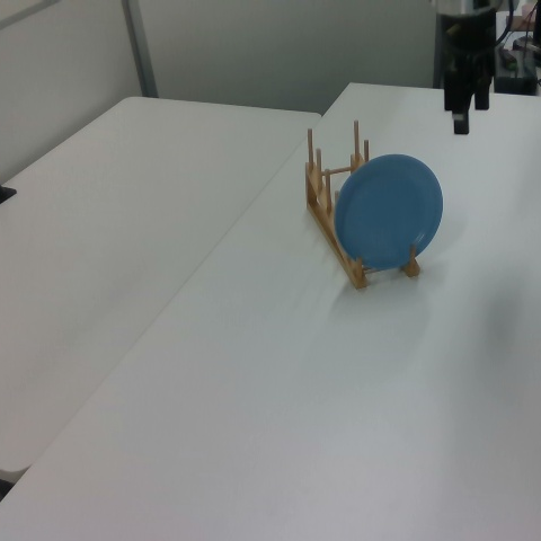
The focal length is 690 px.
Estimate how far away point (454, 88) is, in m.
0.964
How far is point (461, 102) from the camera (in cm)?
96.6
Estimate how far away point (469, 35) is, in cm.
94.6
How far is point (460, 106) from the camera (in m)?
0.970
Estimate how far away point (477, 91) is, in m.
1.070
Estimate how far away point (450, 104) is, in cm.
98.4
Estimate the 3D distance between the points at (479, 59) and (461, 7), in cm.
10.2
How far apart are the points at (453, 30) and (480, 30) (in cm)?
3.6
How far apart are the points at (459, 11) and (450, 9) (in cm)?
1.3
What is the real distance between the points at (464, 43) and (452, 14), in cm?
4.5
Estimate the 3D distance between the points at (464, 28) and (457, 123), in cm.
13.3
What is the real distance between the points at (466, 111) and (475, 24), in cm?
11.8
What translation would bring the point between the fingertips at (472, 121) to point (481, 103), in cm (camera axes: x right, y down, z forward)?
1.9, -3.3, 2.2
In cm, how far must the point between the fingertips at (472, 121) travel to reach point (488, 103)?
4.6
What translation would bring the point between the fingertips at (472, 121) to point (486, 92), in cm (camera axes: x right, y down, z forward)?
2.3, -4.6, 0.9
